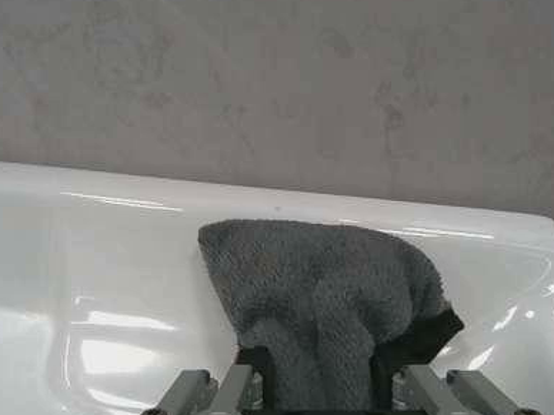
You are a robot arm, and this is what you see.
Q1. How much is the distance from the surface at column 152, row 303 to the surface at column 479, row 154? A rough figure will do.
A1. 153 mm

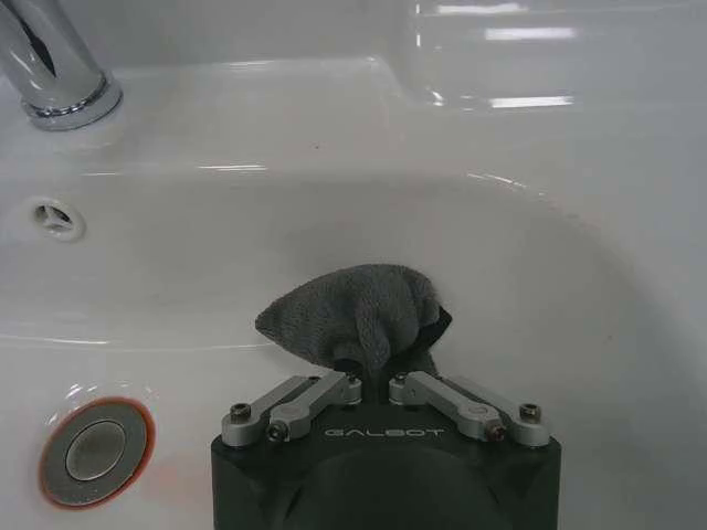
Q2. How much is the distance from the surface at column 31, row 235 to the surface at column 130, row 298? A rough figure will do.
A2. 57 mm

